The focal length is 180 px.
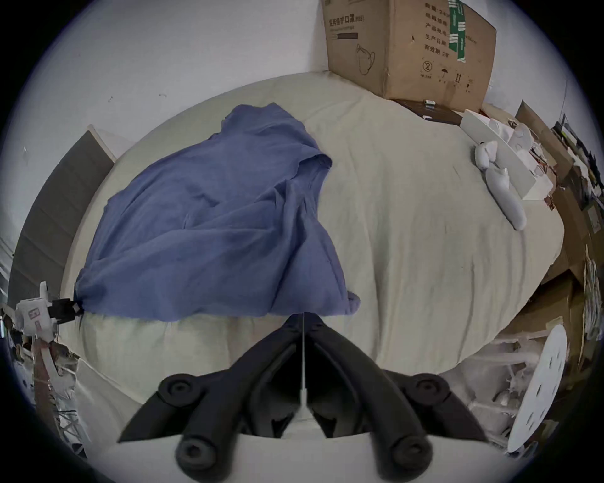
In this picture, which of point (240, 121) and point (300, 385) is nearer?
point (300, 385)

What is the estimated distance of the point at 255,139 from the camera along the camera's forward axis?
28.6 centimetres

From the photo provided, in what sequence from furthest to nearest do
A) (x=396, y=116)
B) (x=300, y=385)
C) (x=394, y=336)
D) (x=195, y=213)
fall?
1. (x=396, y=116)
2. (x=195, y=213)
3. (x=394, y=336)
4. (x=300, y=385)

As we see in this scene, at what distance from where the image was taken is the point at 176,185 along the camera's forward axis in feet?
0.875

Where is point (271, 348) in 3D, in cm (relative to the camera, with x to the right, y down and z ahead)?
(-1.4, 4.7, 6.9)

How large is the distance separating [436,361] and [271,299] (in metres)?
0.172

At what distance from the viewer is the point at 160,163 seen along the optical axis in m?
0.320

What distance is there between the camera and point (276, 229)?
188 millimetres

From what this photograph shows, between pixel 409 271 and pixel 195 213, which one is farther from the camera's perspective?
pixel 195 213

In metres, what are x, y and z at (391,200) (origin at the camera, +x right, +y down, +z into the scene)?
(0.111, -0.051, 0.199)

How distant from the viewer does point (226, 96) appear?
59.1 centimetres

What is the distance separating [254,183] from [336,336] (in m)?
0.220

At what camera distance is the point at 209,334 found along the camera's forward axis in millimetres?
153

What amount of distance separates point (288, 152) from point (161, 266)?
24.3 cm

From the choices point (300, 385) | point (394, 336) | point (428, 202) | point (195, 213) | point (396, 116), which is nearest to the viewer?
point (300, 385)

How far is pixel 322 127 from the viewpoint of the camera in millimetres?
298

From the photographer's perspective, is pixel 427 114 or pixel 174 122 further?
pixel 174 122

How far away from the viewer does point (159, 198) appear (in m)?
0.257

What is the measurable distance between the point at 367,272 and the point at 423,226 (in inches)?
3.65

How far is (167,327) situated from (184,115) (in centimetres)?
91.4

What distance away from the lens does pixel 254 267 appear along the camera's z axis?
0.567 ft

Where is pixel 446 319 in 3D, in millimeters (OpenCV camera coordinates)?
(143, 76, 127)

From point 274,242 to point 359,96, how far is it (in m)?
0.507
